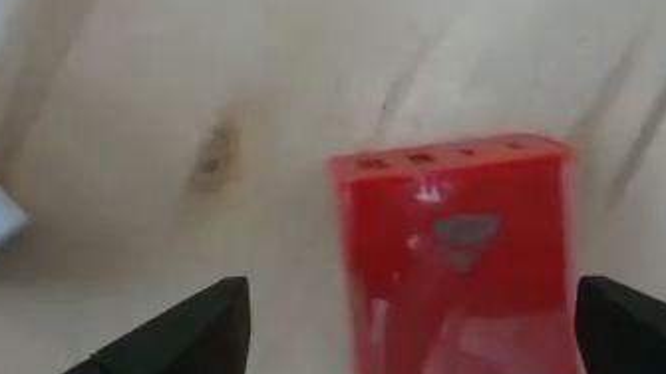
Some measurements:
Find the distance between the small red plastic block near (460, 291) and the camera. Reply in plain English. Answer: Depth: 11.3 cm.
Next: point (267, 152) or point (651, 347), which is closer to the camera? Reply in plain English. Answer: Point (651, 347), by the look of it.
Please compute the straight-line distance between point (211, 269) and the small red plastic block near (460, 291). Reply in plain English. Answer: It comes to 5.4 cm.
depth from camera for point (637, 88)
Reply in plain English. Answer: 13.4 cm.
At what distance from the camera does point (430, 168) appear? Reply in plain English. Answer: About 11.1 cm from the camera.
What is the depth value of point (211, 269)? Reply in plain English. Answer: Its depth is about 13.8 cm.
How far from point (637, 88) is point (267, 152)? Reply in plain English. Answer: About 7.9 cm.
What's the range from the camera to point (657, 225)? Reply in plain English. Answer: Approximately 14.1 cm.
